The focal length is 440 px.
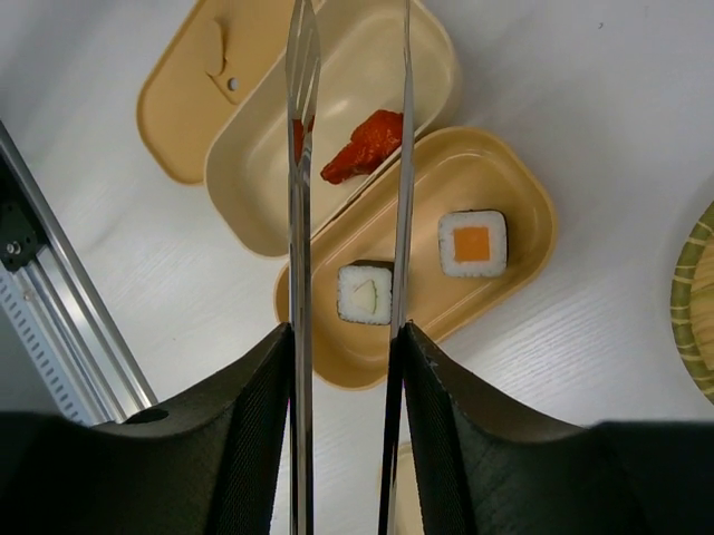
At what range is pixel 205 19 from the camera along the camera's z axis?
0.33 metres

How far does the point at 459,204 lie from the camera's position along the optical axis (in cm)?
28.6

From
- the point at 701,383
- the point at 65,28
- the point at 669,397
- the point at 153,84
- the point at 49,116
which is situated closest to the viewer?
the point at 701,383

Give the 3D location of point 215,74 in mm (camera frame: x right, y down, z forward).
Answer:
(-109, -153, 336)

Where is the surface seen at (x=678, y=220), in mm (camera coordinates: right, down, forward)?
(183, -29, 245)

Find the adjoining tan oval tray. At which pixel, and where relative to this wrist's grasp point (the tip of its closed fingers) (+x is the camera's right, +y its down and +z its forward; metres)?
[520,195], offset (0.105, -0.067, 0.121)

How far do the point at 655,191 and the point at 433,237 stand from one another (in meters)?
0.13

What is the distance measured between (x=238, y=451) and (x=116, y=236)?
1.327 ft

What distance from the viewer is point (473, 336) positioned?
300mm

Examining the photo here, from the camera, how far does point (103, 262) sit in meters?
0.43

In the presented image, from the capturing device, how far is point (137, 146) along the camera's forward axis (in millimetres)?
386

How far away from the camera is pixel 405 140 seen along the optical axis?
0.828 feet

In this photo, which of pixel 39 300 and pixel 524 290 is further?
pixel 39 300

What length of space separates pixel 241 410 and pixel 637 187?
0.855 ft

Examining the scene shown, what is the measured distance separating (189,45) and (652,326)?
1.259 feet

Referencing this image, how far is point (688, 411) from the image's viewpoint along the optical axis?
0.26 meters

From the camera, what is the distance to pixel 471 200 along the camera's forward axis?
0.928 feet

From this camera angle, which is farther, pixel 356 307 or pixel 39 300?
pixel 39 300
